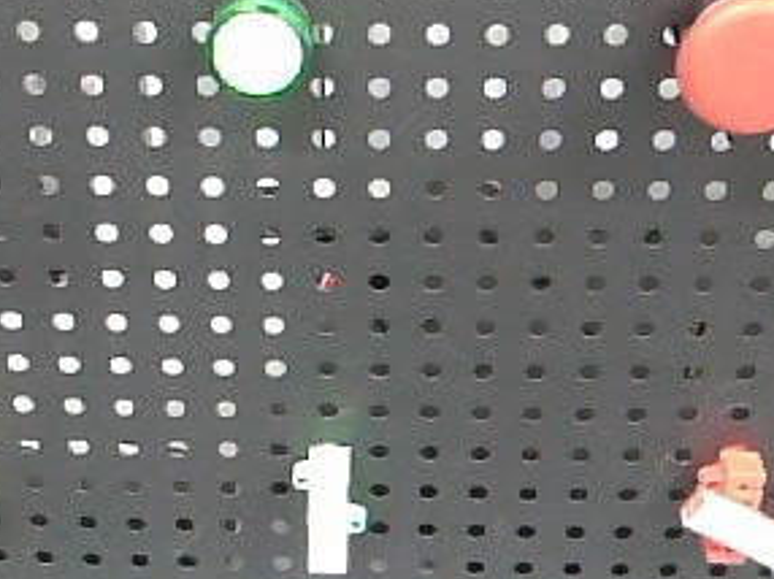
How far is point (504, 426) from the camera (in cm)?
41.3
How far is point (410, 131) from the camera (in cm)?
36.9
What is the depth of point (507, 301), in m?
0.393
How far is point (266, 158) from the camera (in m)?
0.375
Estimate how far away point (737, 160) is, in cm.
37.0
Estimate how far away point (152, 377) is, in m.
0.411
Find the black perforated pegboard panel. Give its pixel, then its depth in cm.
(198, 155), 37.5 cm
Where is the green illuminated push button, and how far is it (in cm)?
(261, 44), 34.5 cm
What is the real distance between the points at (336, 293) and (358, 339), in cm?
1.7
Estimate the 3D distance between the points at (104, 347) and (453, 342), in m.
0.106
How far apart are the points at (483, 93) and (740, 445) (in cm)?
14.6
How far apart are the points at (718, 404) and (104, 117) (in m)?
0.204
